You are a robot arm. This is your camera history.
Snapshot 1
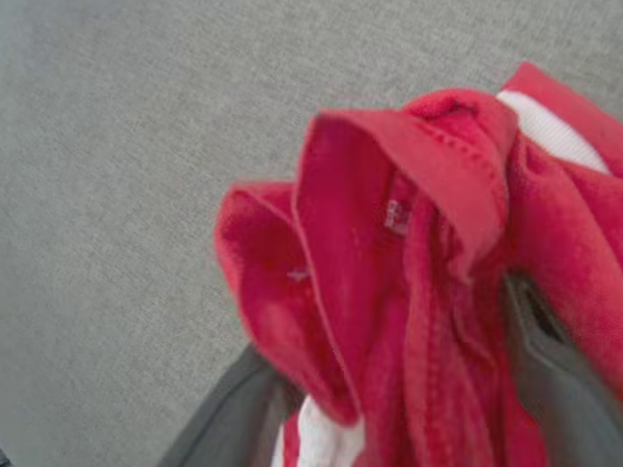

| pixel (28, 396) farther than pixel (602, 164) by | 0.13 m. |
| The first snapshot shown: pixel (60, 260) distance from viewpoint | 0.22 m. |
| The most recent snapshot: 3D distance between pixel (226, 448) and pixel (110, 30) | 0.21 m. |
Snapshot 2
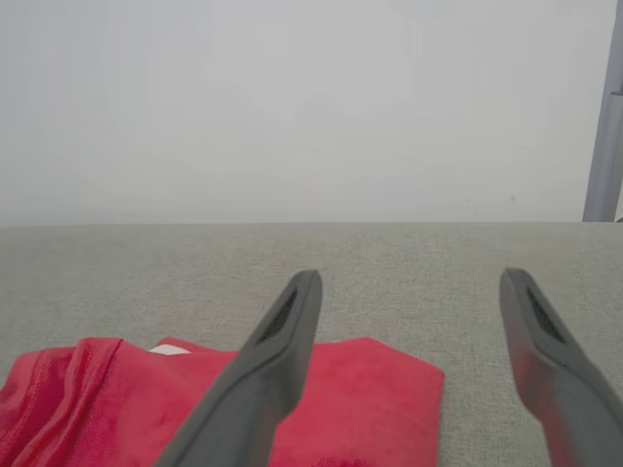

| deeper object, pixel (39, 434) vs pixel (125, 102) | Pixel (125, 102). |
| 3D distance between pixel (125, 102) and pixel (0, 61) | 0.17 m. |
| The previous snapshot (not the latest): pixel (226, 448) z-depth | 0.07 m. |
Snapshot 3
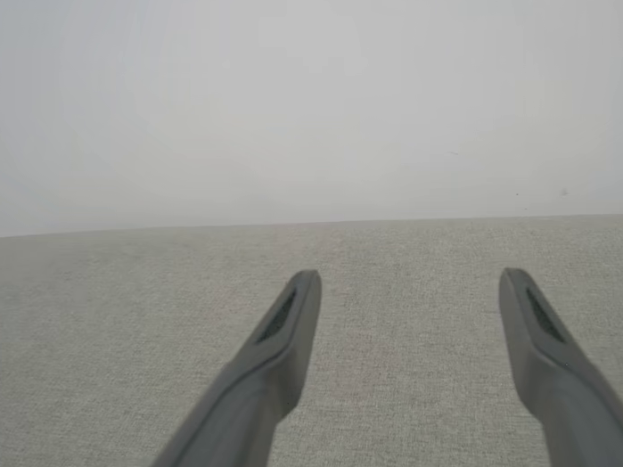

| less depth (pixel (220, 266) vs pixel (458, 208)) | Pixel (220, 266). |
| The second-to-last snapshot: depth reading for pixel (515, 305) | 0.09 m. |
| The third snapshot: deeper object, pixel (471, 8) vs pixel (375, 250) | Pixel (471, 8). |
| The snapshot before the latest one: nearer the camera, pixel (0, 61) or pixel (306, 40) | Pixel (306, 40). |
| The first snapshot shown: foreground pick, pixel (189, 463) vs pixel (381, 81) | Pixel (189, 463). |
